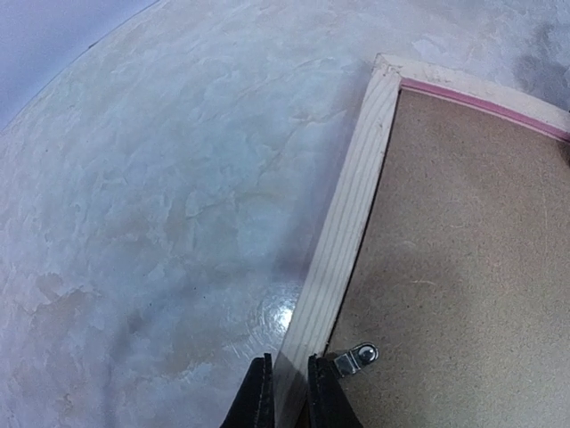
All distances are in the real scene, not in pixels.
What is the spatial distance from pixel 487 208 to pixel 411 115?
0.054 metres

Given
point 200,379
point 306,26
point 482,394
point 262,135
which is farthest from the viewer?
point 306,26

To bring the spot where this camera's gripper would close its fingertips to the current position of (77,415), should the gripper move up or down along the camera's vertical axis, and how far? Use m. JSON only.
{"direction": "down", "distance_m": 0.058}

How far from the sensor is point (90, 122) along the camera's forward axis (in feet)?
0.600

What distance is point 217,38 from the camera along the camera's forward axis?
0.184m

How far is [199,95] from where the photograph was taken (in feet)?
0.552

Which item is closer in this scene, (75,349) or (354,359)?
(354,359)

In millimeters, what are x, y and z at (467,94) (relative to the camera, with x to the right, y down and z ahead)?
(87, -57, 126)

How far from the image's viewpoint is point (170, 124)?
0.165 metres

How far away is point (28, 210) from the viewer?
0.171 m

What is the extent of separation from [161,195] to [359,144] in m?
0.098

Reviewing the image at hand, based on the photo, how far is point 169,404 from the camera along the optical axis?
4.58 inches

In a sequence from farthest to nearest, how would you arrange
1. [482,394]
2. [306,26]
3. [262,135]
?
[306,26] → [262,135] → [482,394]

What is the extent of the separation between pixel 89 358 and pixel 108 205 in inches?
3.31

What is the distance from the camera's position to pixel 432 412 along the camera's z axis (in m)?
0.094

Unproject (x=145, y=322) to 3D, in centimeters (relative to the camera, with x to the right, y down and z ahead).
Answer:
(-6.5, 5.0, 13.1)

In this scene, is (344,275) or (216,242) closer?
(344,275)

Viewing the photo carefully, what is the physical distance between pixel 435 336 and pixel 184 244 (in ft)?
0.372

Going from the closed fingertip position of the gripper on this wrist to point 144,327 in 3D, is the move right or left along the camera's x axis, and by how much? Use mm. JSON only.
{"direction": "left", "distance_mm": 67}

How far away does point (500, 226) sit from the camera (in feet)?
0.360

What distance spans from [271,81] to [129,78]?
109 millimetres

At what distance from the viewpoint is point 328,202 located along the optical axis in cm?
13.3

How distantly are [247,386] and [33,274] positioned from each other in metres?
0.171

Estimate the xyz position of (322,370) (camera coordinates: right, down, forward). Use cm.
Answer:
(1.0, 4.3, 8.0)

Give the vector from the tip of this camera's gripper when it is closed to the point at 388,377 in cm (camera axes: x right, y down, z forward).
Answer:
(3.7, 1.0, 0.8)

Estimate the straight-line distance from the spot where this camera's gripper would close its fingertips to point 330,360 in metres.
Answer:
0.022
